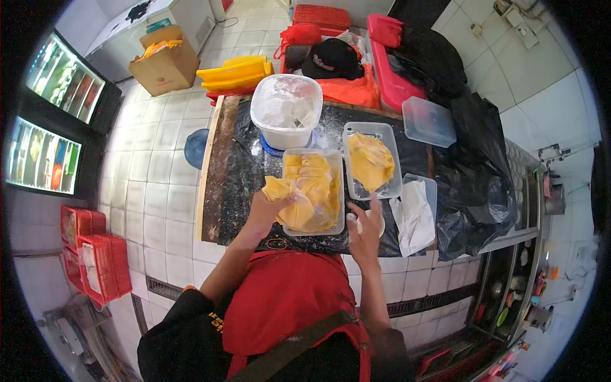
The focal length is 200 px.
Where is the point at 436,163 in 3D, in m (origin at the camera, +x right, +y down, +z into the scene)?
(0.496, -0.104, 0.628)

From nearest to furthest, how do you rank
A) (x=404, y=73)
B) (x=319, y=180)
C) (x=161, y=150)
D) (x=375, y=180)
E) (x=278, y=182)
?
(x=278, y=182), (x=319, y=180), (x=375, y=180), (x=404, y=73), (x=161, y=150)

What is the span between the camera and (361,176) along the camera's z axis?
600mm

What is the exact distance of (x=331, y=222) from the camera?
0.57 metres

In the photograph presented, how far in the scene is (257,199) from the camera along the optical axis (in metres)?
0.41

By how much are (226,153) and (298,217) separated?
13.36 inches

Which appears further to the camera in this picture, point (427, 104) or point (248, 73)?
point (248, 73)

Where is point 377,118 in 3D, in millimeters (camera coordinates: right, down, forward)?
(255, -263, 649)

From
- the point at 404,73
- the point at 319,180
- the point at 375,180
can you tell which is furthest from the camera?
the point at 404,73

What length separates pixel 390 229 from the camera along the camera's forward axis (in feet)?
1.93

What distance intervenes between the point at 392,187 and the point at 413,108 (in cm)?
31.4

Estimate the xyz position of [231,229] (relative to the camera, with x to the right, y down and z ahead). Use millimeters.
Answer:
(-228, 117, 552)

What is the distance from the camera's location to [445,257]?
592 millimetres

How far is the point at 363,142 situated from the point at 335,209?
233 mm

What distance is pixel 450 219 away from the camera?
23.09 inches

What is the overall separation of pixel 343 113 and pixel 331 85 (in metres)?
0.23

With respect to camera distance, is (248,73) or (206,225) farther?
(248,73)

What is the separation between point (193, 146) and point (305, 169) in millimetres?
862

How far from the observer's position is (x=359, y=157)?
593 millimetres

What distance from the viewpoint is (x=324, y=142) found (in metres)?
0.61

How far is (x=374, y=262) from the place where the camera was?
0.40 meters

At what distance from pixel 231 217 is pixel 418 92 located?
0.87 meters
